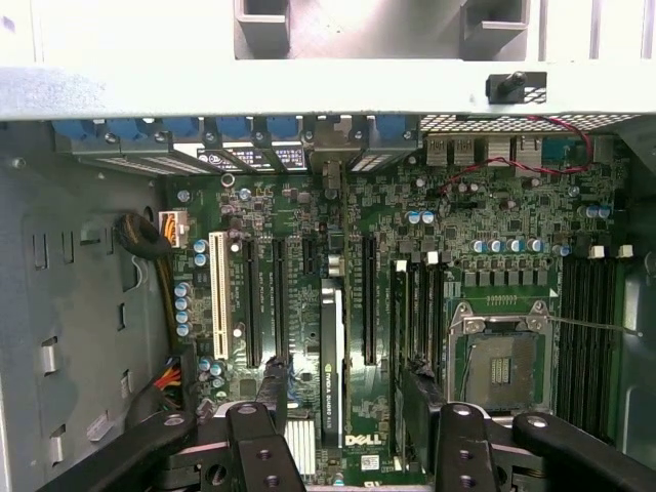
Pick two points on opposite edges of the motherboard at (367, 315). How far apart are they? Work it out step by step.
True size ≈ 30.7 cm
Edge pixels: (180, 336), (613, 288)
Size in pixels = √((613 - 180)² + (336 - 288)²) = 436 px
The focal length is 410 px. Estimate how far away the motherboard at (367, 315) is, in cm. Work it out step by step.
Distance = focal length · true size / size in pixels = 410 · 30.7 / 436 = 28.9 cm
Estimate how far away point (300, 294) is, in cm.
28.3
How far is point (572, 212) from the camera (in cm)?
28.3
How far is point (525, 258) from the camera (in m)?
0.284
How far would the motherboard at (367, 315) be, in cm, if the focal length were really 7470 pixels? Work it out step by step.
Distance = focal length · true size / size in pixels = 7470 · 30.7 / 436 = 526.0 cm
